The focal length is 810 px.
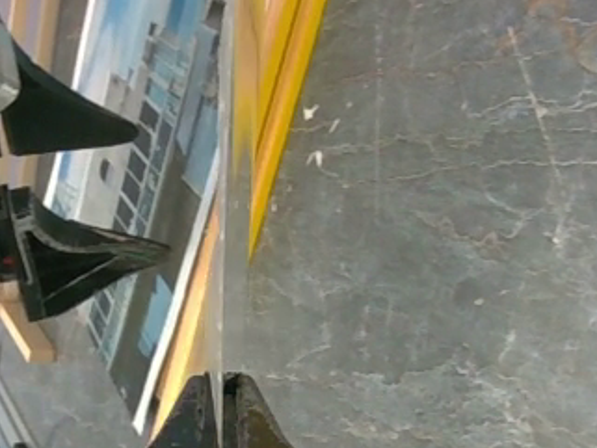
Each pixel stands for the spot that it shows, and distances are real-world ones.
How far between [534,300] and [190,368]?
0.781 feet

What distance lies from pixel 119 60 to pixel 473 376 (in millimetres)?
409

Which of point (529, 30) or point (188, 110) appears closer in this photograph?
point (529, 30)

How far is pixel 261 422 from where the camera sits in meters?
0.113

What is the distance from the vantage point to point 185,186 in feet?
1.613

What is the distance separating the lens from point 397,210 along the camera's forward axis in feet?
1.101

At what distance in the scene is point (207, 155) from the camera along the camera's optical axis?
47.3 cm

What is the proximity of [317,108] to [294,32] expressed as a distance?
0.040 meters

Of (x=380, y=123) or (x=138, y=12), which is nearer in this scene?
(x=380, y=123)

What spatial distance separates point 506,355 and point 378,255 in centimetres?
8.0

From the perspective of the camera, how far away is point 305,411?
37.3 cm

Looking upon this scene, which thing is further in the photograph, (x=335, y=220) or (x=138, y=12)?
(x=138, y=12)

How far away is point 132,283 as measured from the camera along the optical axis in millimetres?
548

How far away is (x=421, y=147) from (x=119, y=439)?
1.111 feet

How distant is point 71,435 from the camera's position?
2.088 feet

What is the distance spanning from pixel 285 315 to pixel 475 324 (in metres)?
0.123

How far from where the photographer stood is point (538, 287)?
10.76 inches

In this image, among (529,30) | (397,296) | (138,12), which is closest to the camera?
(529,30)

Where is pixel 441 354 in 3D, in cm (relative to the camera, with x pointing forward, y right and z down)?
(30.5, 5.3, 4.9)

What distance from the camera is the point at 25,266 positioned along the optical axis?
1.222 feet

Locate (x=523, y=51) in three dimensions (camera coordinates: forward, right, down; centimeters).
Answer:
(29.0, 7.7, -5.9)

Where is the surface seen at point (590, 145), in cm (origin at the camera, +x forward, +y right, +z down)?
(26.3, 9.1, -2.4)

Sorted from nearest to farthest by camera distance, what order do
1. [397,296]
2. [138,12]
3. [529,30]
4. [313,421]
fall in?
[529,30] → [397,296] → [313,421] → [138,12]
